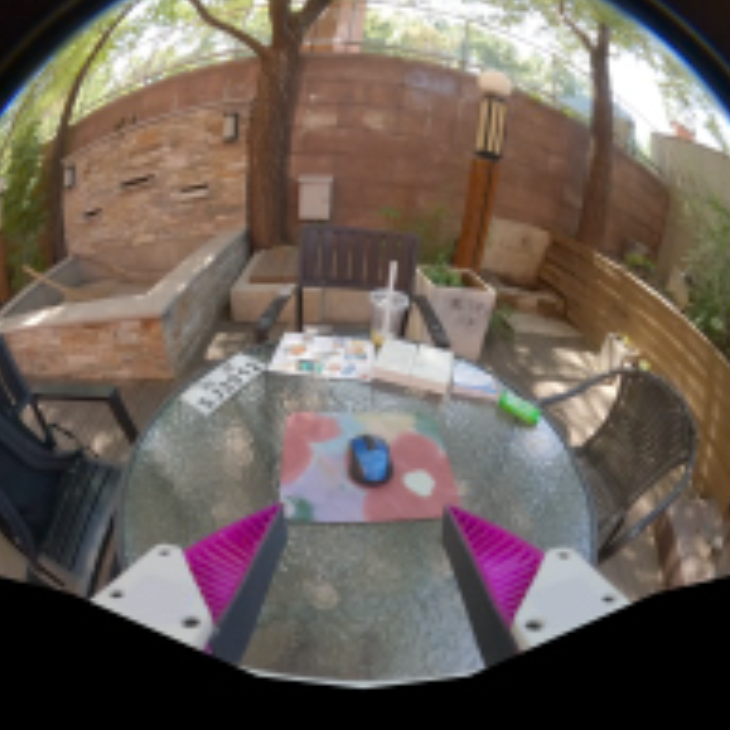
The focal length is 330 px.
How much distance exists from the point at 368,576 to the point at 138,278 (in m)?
3.712

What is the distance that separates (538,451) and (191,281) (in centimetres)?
195.5

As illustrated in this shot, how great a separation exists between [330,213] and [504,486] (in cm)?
324.5

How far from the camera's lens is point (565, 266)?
2954mm

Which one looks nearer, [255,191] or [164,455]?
[164,455]

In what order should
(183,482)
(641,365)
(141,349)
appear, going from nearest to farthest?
(183,482) → (141,349) → (641,365)

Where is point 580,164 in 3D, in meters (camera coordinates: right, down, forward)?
(2.649, -2.555, 2.806)

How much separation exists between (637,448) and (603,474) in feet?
0.557

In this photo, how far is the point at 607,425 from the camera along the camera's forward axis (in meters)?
0.928

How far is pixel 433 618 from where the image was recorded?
291 mm

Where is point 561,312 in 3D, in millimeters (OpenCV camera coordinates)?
(2095, -601, 3062)

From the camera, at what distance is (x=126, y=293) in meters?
2.543

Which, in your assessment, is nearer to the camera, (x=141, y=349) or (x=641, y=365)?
(x=141, y=349)

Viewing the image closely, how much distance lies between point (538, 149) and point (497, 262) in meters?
1.579

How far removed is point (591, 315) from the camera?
2.636 metres

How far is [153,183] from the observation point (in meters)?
2.406

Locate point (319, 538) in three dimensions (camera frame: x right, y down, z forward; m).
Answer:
(-0.057, 0.217, 0.372)

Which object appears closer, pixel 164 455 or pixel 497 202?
pixel 164 455

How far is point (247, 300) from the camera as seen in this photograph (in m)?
2.188

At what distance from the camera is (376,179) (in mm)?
2980

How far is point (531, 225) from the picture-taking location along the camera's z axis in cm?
328.8

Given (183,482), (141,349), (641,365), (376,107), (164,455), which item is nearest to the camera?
(183,482)

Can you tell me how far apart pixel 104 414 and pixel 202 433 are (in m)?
1.454
